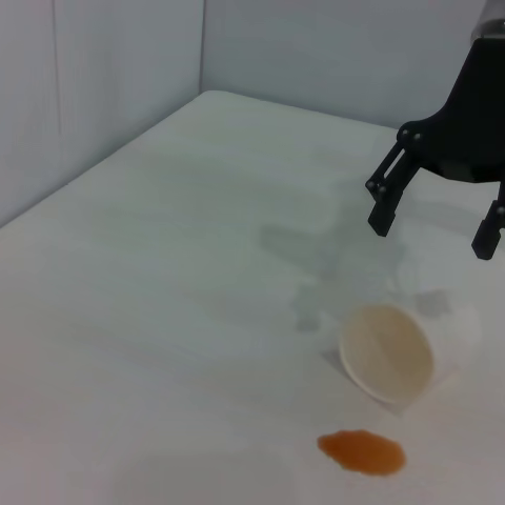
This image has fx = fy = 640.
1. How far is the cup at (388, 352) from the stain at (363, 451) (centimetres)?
7.9 cm
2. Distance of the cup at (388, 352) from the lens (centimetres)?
45.0 cm
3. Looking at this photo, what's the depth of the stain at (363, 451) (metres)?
0.399 m
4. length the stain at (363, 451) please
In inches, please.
2.1 in
